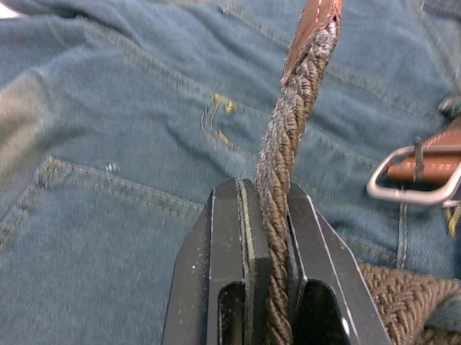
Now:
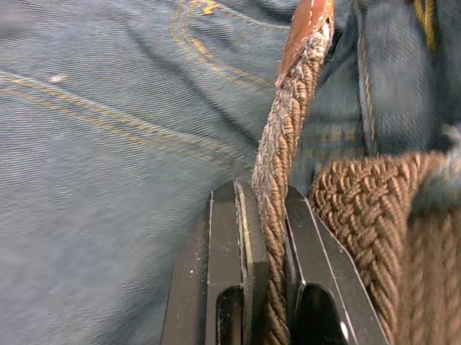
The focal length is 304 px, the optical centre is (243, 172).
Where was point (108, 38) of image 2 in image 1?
[151, 134]
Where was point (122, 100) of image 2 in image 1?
[163, 183]
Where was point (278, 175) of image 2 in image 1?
moved
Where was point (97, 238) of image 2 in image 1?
[144, 300]
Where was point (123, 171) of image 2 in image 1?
[165, 242]
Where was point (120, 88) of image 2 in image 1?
[161, 173]
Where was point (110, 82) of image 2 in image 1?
[153, 168]
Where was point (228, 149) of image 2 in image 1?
hidden
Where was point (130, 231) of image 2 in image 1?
hidden
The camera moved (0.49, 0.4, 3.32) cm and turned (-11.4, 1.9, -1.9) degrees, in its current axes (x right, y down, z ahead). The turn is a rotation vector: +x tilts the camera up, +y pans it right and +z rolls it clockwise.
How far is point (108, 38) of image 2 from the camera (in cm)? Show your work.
Match in image 1: (151, 134)
Lens distortion: small
Without the rotation = (151, 134) rotated by (11.4, -1.9, 1.9) degrees = (138, 66)
Disparity in x = 138 - 108 = 30 px
Pixels from centre = 138 - 243 = -105 px
Depth = (focal length * move right - pixels from centre * move ahead) / disparity = (304 * 0.49 - (-105) * 3.32) / 30 = (148.96 - (-348.6)) / 30 = 497.56 / 30 = 16.6 cm
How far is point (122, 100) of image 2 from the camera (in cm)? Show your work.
Match in image 1: (163, 183)
Lens distortion: small
Without the rotation = (163, 183) rotated by (11.4, -1.9, 1.9) degrees = (152, 119)
Disparity in x = 152 - 122 = 30 px
Pixels from centre = 152 - 243 = -91 px
Depth = (focal length * move right - pixels from centre * move ahead) / disparity = (304 * 0.49 - (-91) * 3.32) / 30 = (148.96 - (-302.12)) / 30 = 451.08 / 30 = 15.0 cm
